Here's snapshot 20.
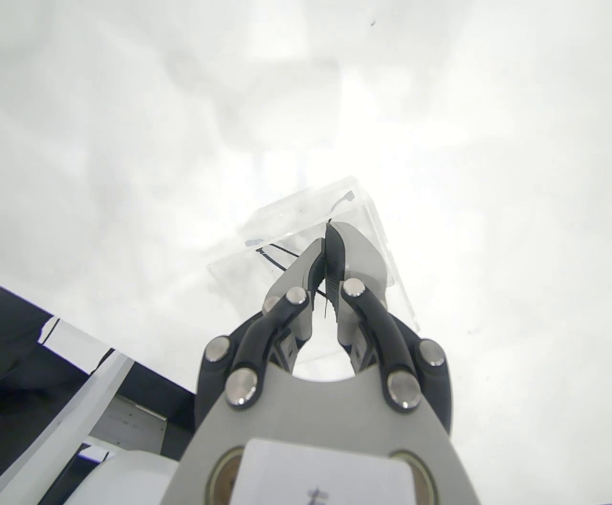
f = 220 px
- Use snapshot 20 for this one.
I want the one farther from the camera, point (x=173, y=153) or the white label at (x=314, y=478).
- point (x=173, y=153)
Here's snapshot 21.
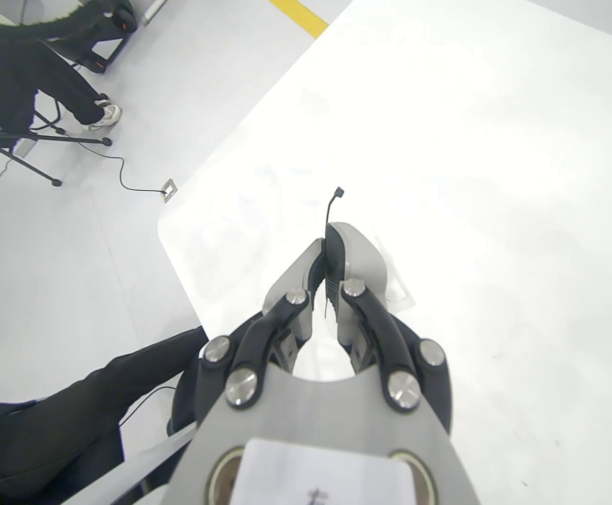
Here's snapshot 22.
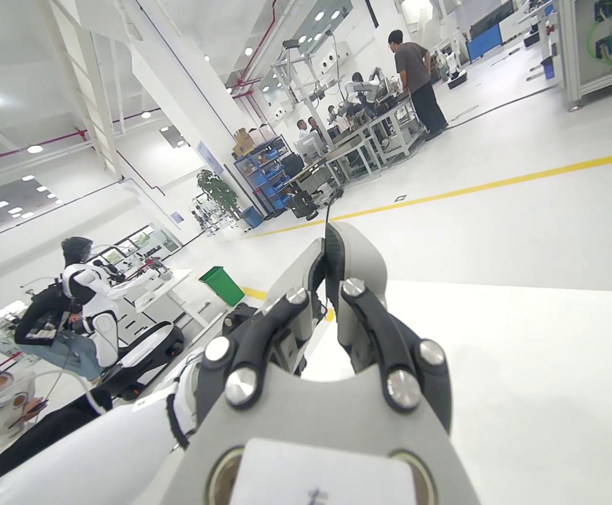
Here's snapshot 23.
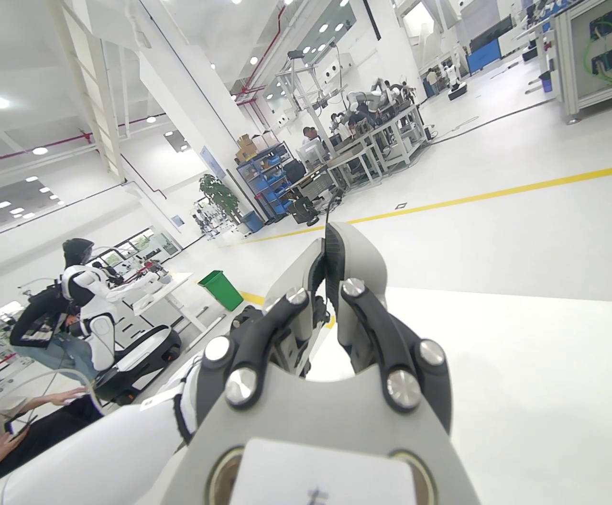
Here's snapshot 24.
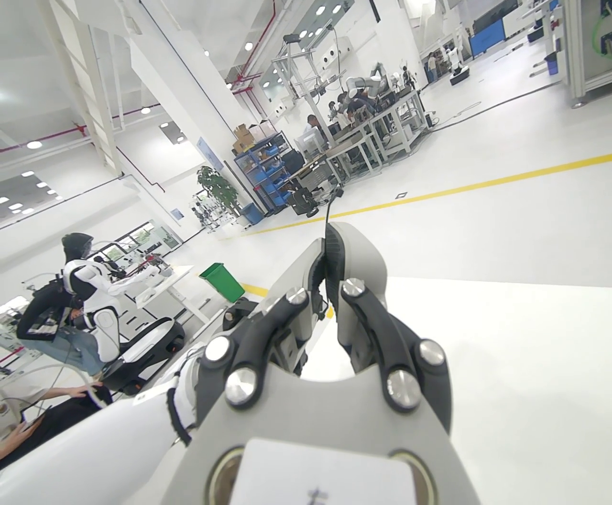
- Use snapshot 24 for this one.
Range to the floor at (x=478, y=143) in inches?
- roughly 101.3 inches
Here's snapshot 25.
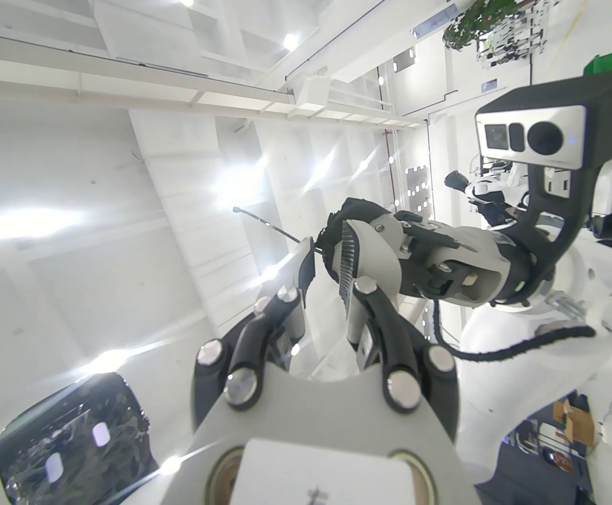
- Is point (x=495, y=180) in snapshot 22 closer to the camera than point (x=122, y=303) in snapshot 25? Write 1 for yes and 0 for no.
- 1
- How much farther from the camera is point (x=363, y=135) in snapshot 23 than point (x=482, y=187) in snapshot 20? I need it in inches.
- 146.9 inches
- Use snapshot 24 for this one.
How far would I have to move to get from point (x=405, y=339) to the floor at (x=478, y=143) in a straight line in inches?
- roughly 130.3 inches
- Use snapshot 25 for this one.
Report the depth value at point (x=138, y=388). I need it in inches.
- roughly 148.6 inches
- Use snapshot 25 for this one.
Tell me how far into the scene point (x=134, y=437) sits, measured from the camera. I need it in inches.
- roughly 15.3 inches
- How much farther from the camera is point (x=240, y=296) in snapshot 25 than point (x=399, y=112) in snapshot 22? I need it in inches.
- 70.1 inches
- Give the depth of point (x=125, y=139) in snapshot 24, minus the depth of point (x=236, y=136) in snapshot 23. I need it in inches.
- 58.7 inches
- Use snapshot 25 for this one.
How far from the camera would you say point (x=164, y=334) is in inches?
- roughly 173.1 inches
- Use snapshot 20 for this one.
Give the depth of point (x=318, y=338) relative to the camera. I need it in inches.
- roughly 7.8 inches
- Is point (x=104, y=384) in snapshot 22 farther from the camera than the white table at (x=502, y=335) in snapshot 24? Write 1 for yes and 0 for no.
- 1
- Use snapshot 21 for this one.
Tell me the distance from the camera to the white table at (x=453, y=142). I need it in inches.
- roughly 10.0 inches
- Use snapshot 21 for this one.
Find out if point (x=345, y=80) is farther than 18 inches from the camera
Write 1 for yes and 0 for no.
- 0
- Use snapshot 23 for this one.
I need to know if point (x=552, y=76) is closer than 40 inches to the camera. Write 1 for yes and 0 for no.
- 0
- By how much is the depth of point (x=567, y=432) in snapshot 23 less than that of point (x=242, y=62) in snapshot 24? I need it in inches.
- 238.4 inches
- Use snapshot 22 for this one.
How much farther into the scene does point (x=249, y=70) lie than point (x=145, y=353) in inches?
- roughly 169.1 inches
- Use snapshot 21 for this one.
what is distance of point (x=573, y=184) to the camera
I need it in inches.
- roughly 8.4 inches
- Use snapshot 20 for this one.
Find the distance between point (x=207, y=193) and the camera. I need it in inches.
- roughly 5.5 inches
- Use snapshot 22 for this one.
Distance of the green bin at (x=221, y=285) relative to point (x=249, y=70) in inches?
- roughly 270.1 inches
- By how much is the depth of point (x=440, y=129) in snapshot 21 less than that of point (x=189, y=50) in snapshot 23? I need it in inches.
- 160.9 inches
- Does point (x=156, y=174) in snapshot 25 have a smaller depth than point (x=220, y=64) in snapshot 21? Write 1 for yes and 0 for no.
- 0
